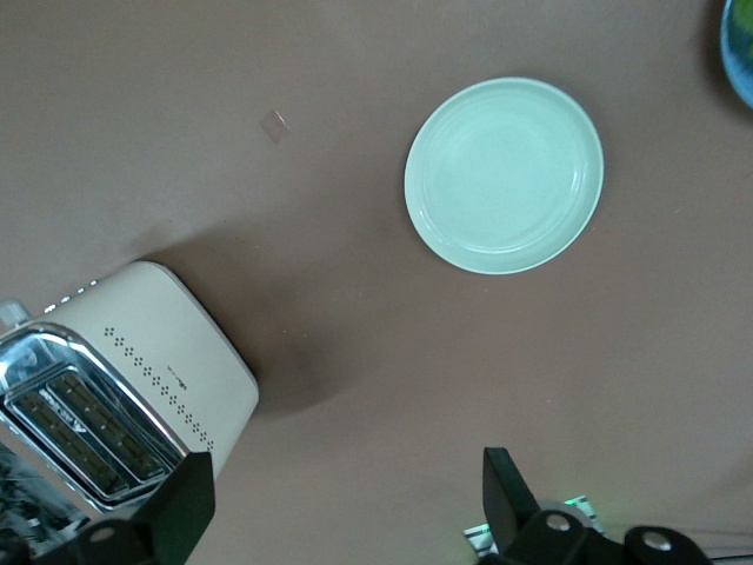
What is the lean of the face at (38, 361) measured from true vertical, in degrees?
88

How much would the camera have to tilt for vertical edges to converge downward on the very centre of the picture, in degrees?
25

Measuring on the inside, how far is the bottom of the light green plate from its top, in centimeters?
1.7

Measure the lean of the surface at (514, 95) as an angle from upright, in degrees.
67

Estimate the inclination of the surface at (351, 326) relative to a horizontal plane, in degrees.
0

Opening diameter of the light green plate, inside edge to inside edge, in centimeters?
18.9

